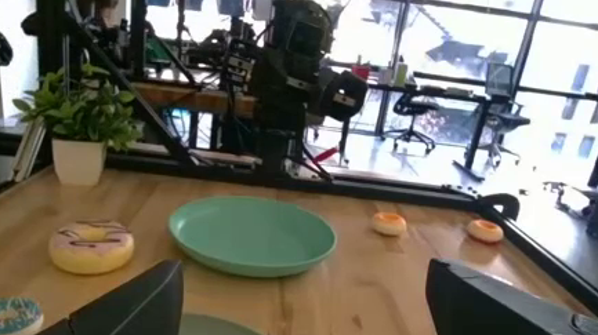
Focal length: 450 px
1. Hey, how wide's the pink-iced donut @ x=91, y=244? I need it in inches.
3.1
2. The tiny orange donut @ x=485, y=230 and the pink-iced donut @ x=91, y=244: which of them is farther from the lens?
tiny orange donut
